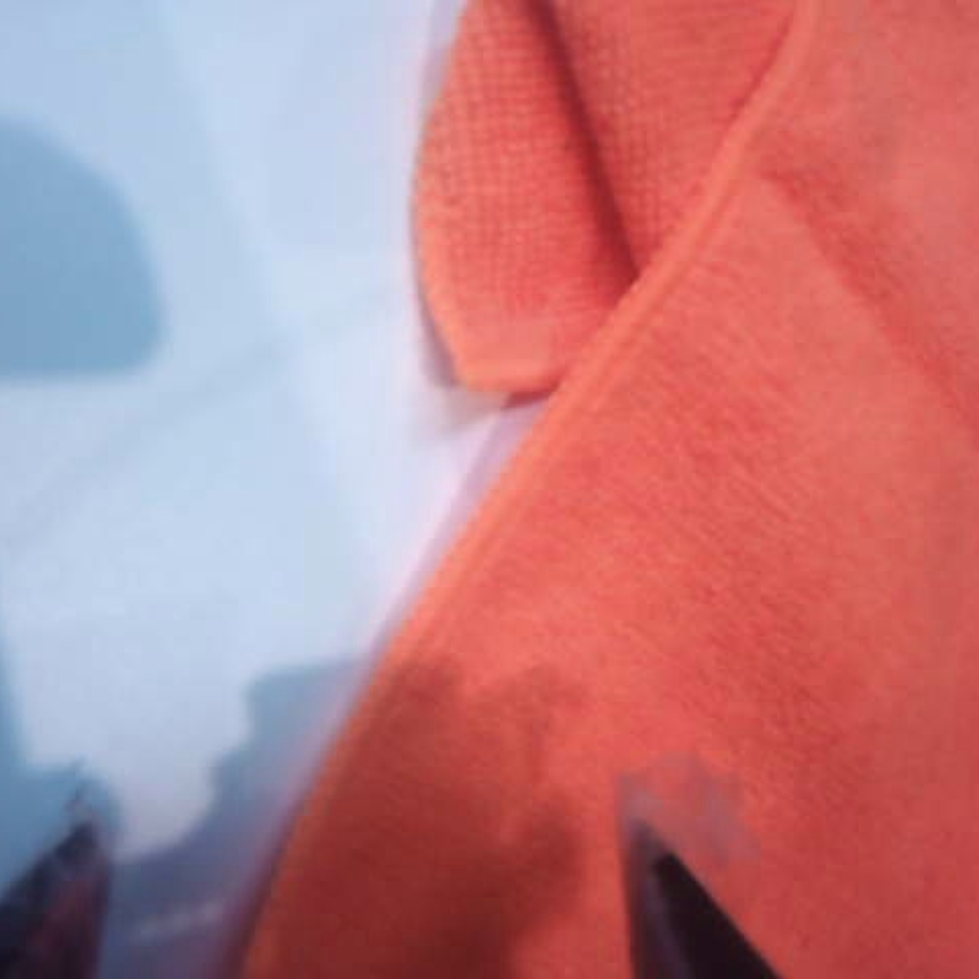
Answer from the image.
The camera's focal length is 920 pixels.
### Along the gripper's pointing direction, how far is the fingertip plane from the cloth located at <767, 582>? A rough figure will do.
Close to 5 cm.

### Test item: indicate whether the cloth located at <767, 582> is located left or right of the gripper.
Right, judging by the image.

